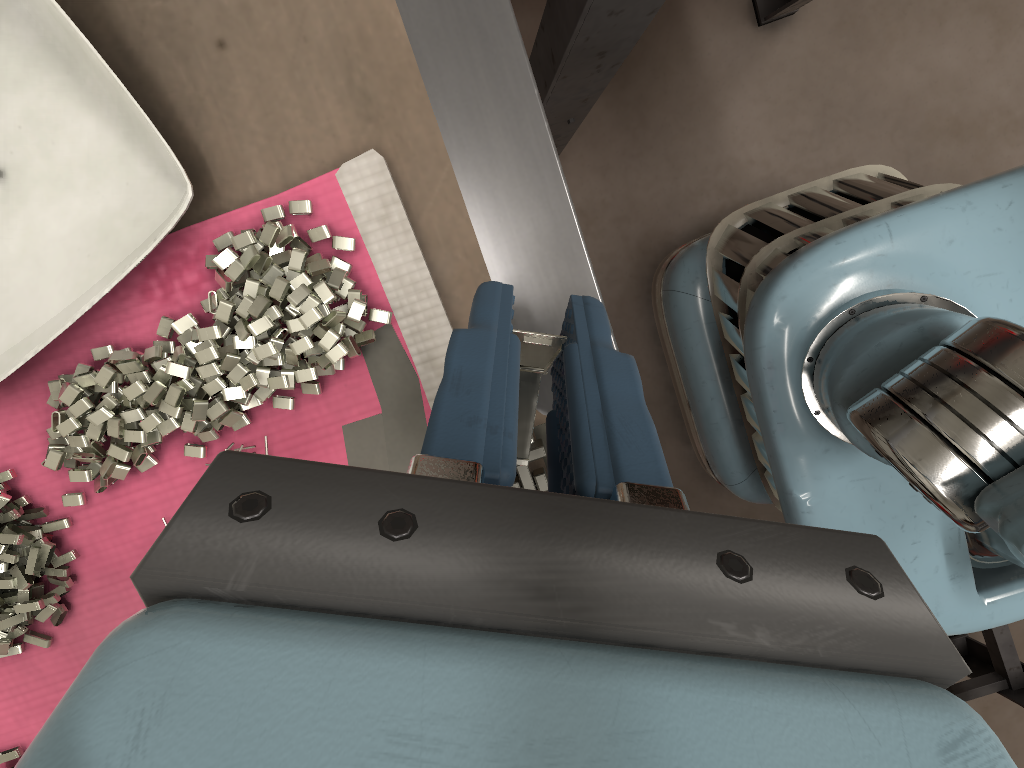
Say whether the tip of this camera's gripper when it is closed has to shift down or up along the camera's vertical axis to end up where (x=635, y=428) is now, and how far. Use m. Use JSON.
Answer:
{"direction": "down", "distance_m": 0.026}

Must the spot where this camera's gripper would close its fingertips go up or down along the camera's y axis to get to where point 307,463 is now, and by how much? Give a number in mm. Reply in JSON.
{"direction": "down", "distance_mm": 27}

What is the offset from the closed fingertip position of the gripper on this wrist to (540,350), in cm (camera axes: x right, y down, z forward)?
(0.2, 0.7, -0.4)

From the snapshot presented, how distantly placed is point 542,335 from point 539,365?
0.03m

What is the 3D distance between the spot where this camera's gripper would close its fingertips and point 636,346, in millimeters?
857

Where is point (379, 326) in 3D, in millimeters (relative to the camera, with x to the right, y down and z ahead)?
(-57, -25, 215)

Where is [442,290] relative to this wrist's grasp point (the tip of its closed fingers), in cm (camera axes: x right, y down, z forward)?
(-3.7, -2.4, 6.4)

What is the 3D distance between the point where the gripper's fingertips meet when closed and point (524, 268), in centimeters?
7.1

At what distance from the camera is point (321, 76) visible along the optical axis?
20.3cm

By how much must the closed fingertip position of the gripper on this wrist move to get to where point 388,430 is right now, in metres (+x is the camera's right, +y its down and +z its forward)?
(-0.062, 0.038, 0.069)

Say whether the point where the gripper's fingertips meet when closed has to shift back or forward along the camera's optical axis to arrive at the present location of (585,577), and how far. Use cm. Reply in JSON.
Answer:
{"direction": "back", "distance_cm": 9.3}

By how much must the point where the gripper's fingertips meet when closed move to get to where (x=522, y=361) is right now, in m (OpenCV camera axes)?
(-0.003, 0.009, 0.012)

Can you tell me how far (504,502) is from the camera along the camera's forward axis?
66mm

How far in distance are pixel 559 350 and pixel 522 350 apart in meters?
0.01

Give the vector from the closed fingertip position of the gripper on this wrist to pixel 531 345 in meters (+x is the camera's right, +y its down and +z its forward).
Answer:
(-0.001, 0.006, -0.008)

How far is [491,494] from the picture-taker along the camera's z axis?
6.7cm

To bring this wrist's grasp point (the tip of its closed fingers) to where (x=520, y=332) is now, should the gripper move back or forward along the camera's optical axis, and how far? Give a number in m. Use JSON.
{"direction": "back", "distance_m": 0.019}

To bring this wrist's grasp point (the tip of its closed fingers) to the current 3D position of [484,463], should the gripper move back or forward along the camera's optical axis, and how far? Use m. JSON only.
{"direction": "back", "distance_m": 0.067}

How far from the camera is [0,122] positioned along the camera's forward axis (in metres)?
0.20
